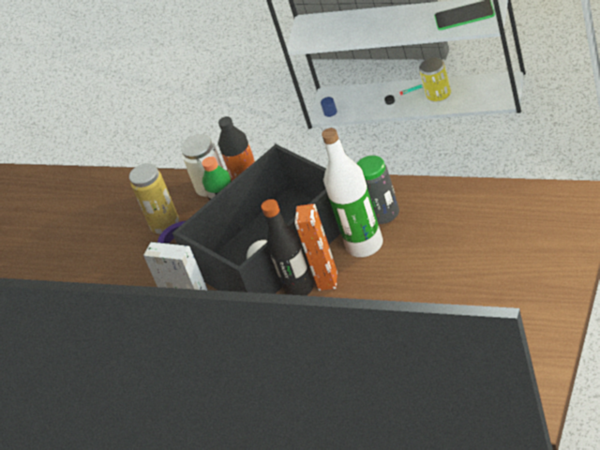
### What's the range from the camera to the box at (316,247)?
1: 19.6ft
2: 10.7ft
2

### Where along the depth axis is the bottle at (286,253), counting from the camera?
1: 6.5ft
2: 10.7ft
2

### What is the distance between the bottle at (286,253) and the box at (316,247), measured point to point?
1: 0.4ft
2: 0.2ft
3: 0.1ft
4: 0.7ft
2

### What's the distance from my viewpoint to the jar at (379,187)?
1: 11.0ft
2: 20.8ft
1

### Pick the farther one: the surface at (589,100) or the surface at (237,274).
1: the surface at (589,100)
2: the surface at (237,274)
1

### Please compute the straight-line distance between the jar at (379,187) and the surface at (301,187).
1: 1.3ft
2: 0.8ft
2

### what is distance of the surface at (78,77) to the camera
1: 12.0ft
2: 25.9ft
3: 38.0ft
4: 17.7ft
4

